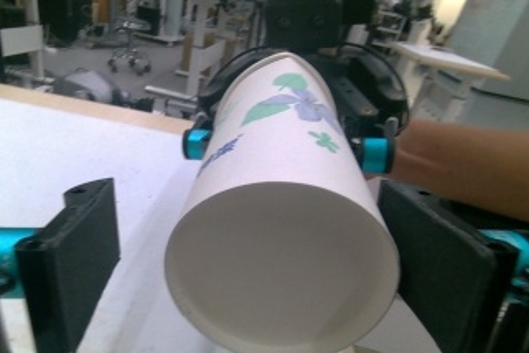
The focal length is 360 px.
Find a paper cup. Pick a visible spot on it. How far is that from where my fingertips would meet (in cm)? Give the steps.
Where the fingertips would meet: pixel (243, 221), depth ≈ 11.4 cm
Paper cup: pixel (280, 266), depth ≈ 7.9 cm
Forward = object depth − fingertip depth = 7.9 − 11.4 = -3.5 cm
Right of the fingertips ≈ 0.5 cm
Down from the fingertips ≈ 0.8 cm
Straight-line distance = √(forward² + right² + down²) = √((-3.5)² + 0.5² + 0.8²) = 3.6 cm
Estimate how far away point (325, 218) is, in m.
0.073
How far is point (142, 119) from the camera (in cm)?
54.3
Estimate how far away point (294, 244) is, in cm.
7.6
